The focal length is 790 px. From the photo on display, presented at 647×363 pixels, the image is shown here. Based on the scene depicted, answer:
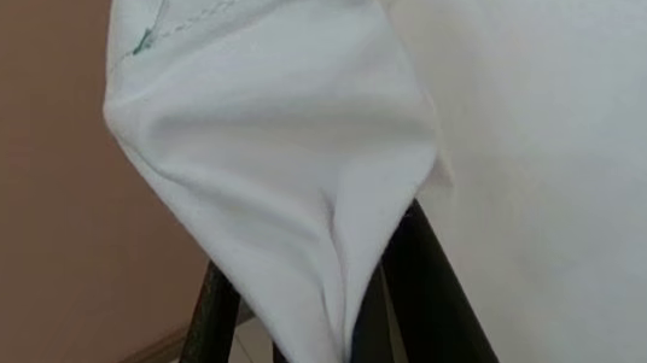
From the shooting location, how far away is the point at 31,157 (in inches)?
30.03

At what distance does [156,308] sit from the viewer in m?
0.975

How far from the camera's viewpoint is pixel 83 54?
727 millimetres

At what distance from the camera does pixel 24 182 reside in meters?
0.777

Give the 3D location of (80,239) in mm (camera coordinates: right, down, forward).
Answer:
(-273, 64, 856)

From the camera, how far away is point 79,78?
73.9 cm

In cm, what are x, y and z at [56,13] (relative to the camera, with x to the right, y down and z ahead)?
(-24.3, -15.2, 68.9)

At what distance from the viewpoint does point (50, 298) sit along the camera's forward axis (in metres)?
0.883

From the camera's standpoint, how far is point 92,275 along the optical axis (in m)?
0.895

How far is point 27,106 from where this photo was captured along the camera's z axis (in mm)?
728

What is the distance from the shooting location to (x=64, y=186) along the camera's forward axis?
0.805 m
